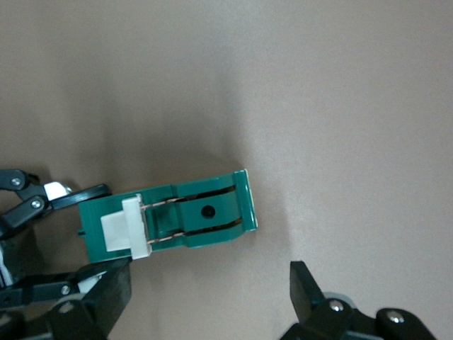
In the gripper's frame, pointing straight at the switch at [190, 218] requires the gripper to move up.
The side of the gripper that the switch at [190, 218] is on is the left.
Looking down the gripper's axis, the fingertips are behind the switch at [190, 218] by 0.4 in.
